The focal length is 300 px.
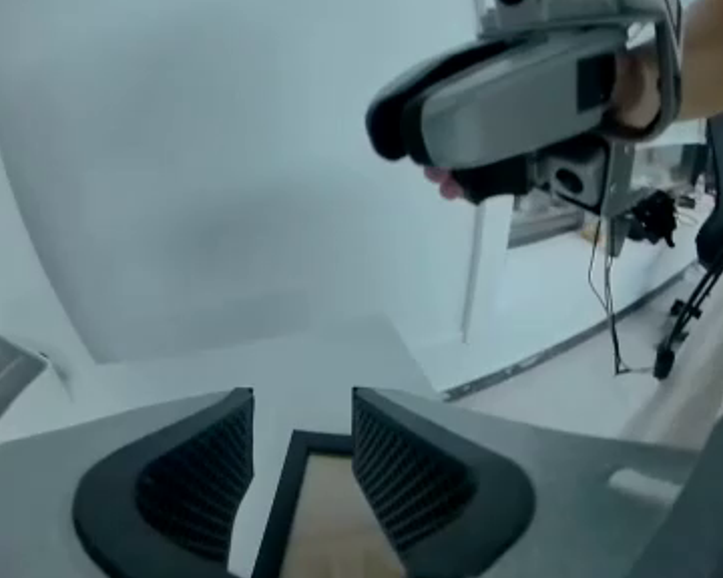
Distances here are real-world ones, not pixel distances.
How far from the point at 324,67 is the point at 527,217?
1.346 metres

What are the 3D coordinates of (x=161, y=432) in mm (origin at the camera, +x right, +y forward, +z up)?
(-51, 68, -40)

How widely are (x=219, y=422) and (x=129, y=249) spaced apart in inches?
23.90

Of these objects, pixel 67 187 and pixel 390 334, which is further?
pixel 67 187

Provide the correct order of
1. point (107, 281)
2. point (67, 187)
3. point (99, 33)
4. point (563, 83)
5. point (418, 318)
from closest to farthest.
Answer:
point (563, 83)
point (99, 33)
point (67, 187)
point (107, 281)
point (418, 318)

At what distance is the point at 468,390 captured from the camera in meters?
1.099

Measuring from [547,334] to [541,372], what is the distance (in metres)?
0.176

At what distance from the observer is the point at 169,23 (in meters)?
0.321

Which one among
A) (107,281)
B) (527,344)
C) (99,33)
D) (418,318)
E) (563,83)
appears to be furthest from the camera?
(527,344)

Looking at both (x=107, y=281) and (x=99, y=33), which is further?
(x=107, y=281)

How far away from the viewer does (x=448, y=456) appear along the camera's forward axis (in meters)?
0.073

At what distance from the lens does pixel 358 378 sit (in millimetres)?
302

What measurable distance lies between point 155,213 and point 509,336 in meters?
1.113

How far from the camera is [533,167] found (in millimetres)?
162

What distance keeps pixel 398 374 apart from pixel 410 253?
45.3 cm

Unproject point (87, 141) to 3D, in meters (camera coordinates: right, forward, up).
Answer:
(-0.491, 0.371, 0.255)

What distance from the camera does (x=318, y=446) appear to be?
0.228m

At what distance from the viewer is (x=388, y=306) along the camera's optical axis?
0.780 meters

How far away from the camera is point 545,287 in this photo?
108.9 centimetres

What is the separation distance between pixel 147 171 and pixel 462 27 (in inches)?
27.04

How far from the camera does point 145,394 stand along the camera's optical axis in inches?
10.70

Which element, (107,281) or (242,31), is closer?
(242,31)

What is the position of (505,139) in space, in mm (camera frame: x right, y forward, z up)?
(41, 76, 40)
